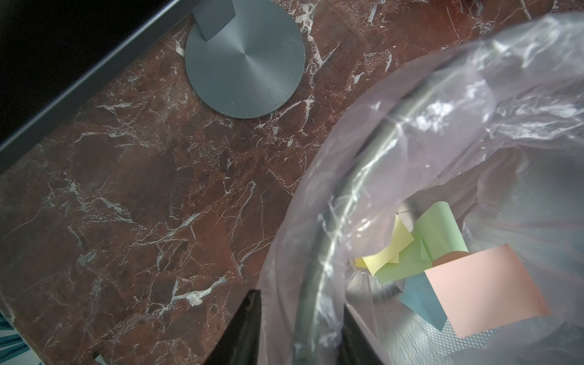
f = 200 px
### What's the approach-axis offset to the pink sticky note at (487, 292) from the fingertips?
Approximately 54 millimeters.

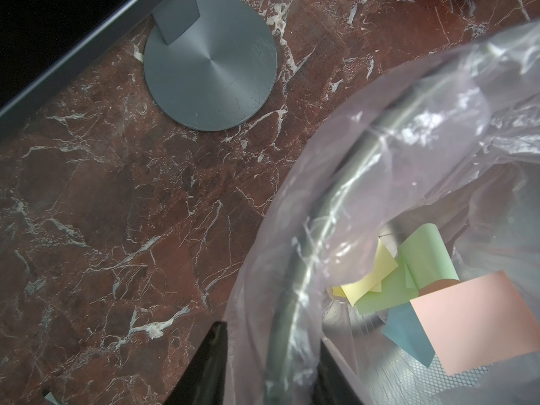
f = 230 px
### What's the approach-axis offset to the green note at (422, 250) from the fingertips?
Approximately 114 millimeters.

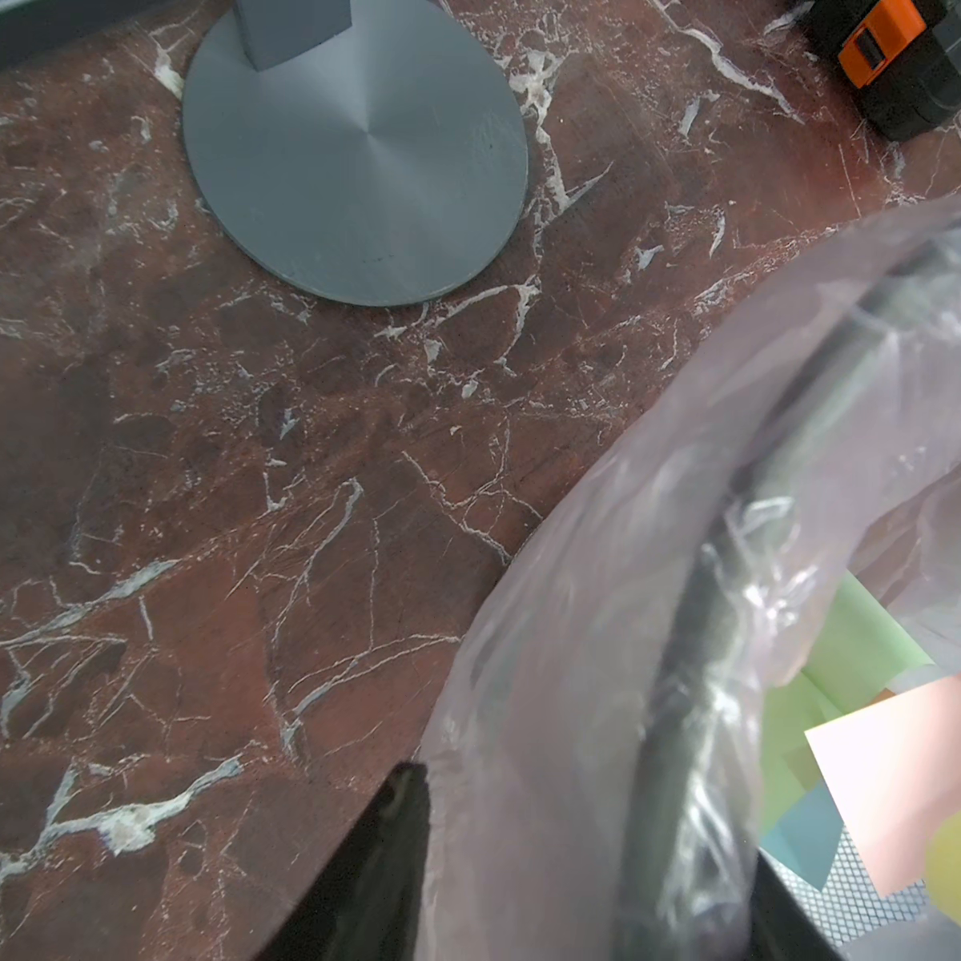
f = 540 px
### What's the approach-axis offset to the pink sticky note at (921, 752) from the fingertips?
Approximately 76 millimeters.

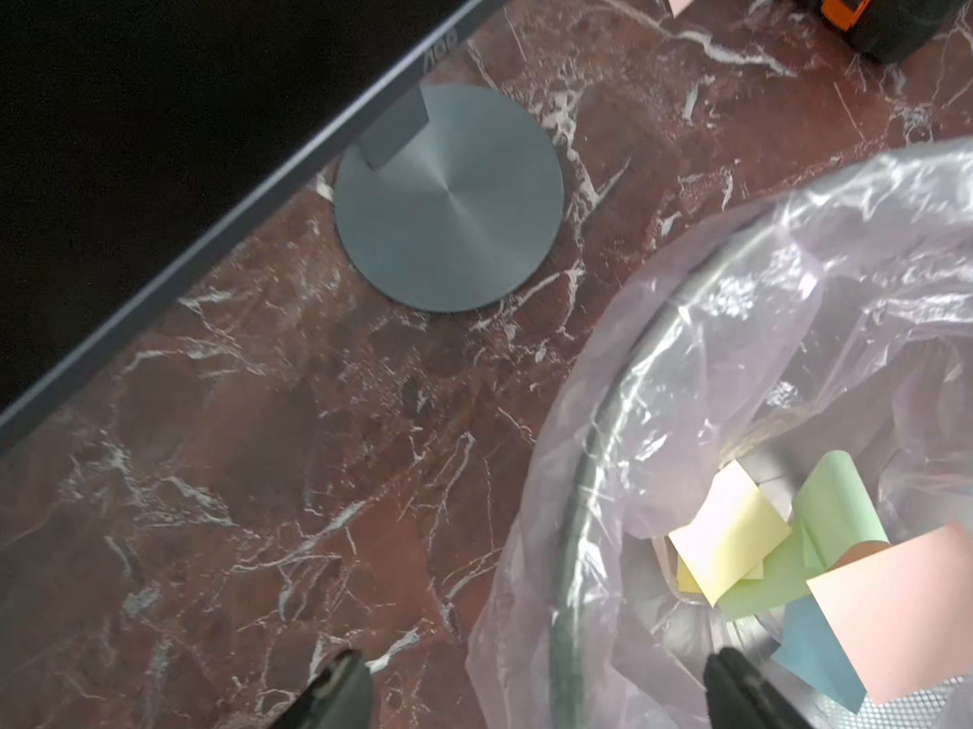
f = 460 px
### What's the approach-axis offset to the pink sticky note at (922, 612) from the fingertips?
Approximately 83 millimeters.

